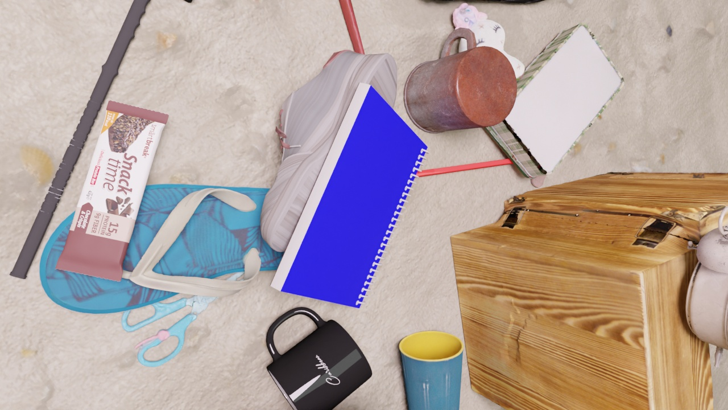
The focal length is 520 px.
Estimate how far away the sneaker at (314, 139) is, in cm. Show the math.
Edge pixels: (393, 58), (261, 234)
Actual span parallel to the image plane ~ 23.0 cm
Span in pixels = sqrt((393 - 261)**2 + (234 - 58)**2) = 220 px
Depth = focal length * actual span / span in pixels = 520 * 23.0 / 220 = 54.4 cm
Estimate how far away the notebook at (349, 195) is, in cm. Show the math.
Edge pixels: (374, 88), (288, 293)
Actual span parallel to the image plane ~ 23.8 cm
Span in pixels = sqrt((374 - 288)**2 + (293 - 88)**2) = 222 px
Depth = focal length * actual span / span in pixels = 520 * 23.8 / 222 = 55.7 cm
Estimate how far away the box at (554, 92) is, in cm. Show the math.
Edge pixels: (599, 46), (507, 156)
Actual span parallel to the image plane ~ 19.6 cm
Span in pixels = sqrt((599 - 507)**2 + (156 - 46)**2) = 143 px
Depth = focal length * actual span / span in pixels = 520 * 19.6 / 143 = 71.3 cm
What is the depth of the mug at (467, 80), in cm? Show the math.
Edge pixels: (404, 86), (516, 85)
Actual span parallel to the image plane ~ 13.2 cm
Span in pixels = sqrt((516 - 404)**2 + (86 - 85)**2) = 112 px
Depth = focal length * actual span / span in pixels = 520 * 13.2 / 112 = 61.3 cm
